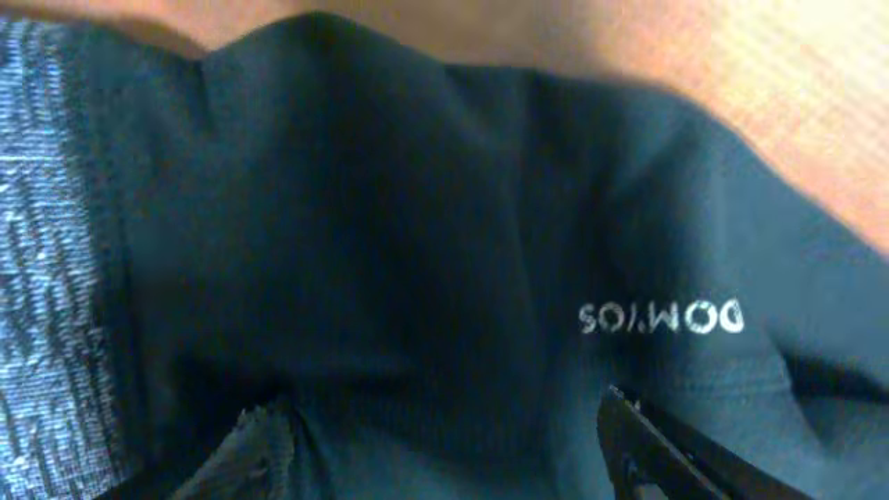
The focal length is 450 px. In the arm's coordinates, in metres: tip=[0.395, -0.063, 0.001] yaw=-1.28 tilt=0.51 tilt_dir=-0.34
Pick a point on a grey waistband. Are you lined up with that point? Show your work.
Grey waistband: pixel (40, 278)
Spot straight below the gripper: (429, 392)
Offset right in the image ≈ -0.075 m
Offset up in the image ≈ 0.029 m
Image right, in the arm's axes = (cos(yaw), sin(yaw)) = (cos(-1.28), sin(-1.28)) = (0.287, -0.958)
Image up, in the arm's axes = (-sin(yaw), cos(yaw)) = (0.958, 0.287)
Move = offset right × image right + offset up × image up = -0.075 × (0.287, -0.958) + 0.029 × (0.958, 0.287) = (0.006, 0.080) m
Goal = tip + move = (0.395, -0.063) + (0.006, 0.080) = (0.401, 0.017) m
Distance to move = √(0.006² + 0.080²) = 0.080 m
Lined up (within 0.02 m)? 0.080 ≥ 0.02, so no
